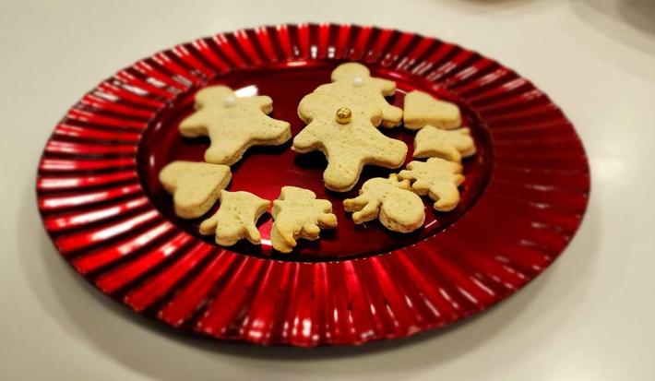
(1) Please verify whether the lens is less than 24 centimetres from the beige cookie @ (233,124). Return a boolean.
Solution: false
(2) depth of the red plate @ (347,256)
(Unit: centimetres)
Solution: It's about 48.2 centimetres away.
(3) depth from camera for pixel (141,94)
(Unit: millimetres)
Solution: 577 millimetres from the camera.
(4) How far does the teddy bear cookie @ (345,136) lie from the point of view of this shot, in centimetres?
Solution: It's about 54.1 centimetres away.
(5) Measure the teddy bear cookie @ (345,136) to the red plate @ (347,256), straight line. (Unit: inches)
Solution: That's roughly 3.7 inches.
